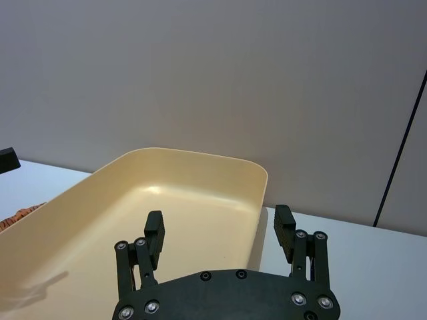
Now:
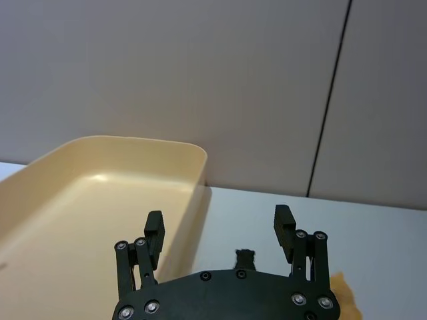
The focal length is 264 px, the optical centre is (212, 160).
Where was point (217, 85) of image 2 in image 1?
[284, 101]
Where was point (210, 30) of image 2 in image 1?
[283, 44]
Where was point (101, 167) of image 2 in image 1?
[155, 179]
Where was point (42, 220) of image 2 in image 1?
[99, 230]
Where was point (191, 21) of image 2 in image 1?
[263, 34]
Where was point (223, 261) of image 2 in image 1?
hidden
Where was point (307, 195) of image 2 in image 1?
[375, 225]
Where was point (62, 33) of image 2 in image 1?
[131, 46]
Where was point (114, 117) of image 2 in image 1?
[172, 129]
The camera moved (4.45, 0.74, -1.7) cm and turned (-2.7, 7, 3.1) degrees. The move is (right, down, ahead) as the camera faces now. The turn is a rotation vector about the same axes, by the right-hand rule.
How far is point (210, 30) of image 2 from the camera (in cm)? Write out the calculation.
Match in image 1: (283, 44)
Lens distortion: small
Corrected for the turn = (283, 44) rotated by (2.7, -7, -3.1) degrees = (244, 29)
Disparity in x = 244 - 210 = 34 px
Pixels from centre = 244 - 212 = 32 px
Depth = (focal length * move right - pixels from centre * move ahead) / disparity = (264 * 4.45 - 32 * (-1.7)) / 34 = (1174.8 - (-54.4)) / 34 = 1229.2 / 34 = 36.2 cm
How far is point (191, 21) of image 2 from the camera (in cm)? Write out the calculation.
Match in image 1: (263, 34)
Lens distortion: small
Corrected for the turn = (263, 34) rotated by (2.7, -7, -3.1) degrees = (224, 19)
Disparity in x = 224 - 191 = 33 px
Pixels from centre = 224 - 212 = 12 px
Depth = (focal length * move right - pixels from centre * move ahead) / disparity = (264 * 4.45 - 12 * (-1.7)) / 33 = (1174.8 - (-20.4)) / 33 = 1195.2 / 33 = 36.2 cm
